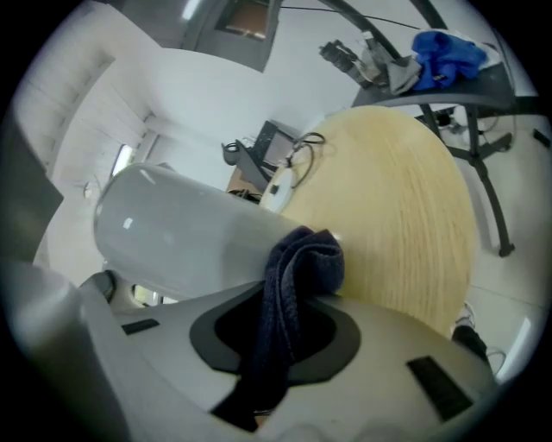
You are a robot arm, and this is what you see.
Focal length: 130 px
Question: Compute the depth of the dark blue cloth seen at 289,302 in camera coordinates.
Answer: 7.3 centimetres

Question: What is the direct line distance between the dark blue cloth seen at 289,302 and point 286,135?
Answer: 144.3 centimetres

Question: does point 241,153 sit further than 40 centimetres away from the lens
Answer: Yes

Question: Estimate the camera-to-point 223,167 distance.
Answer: 210.3 centimetres

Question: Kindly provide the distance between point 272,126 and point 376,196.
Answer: 132.7 centimetres

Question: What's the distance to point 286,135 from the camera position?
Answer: 120.3 centimetres

